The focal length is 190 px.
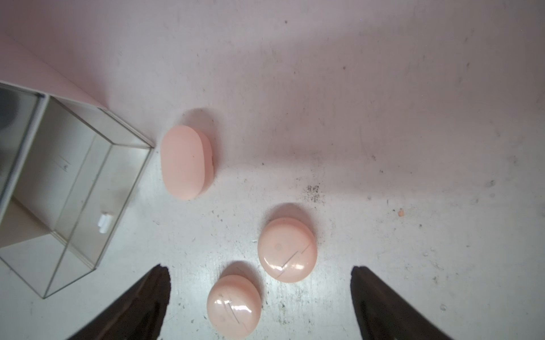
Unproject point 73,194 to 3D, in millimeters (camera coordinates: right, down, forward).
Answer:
(-211, 25, 210)

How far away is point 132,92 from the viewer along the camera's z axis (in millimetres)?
192

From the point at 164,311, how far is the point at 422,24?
249 millimetres

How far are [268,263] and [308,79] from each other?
148 millimetres

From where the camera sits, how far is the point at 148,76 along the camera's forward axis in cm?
18.8

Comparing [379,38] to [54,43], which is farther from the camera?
[54,43]

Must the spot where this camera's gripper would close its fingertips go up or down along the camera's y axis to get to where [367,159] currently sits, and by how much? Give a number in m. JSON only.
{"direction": "up", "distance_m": 0.058}

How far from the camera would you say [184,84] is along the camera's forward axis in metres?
0.182

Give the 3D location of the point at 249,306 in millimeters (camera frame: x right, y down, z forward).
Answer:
(-13, 109, 163)

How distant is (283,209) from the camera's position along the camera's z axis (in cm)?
17.3

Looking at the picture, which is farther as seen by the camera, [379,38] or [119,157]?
[119,157]

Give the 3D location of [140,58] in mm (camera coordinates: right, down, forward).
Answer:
(-123, -103, 189)

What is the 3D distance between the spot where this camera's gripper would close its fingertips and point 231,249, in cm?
9.6

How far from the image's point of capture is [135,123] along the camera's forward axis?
0.634 ft

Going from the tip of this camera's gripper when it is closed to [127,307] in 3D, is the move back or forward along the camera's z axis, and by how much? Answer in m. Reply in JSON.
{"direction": "back", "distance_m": 0.026}

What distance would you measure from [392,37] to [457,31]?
0.045 metres

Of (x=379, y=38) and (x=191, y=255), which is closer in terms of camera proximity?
(x=379, y=38)

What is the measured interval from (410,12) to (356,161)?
11.6 centimetres

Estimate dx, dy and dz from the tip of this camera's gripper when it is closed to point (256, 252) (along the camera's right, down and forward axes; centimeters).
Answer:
(-0.9, 2.2, 8.3)

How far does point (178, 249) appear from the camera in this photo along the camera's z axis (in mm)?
192

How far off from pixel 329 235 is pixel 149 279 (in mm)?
136

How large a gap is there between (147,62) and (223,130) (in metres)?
0.101

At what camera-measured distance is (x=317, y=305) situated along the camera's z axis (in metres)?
0.171

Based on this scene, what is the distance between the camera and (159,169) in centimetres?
19.2

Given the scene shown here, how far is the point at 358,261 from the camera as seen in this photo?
164 mm
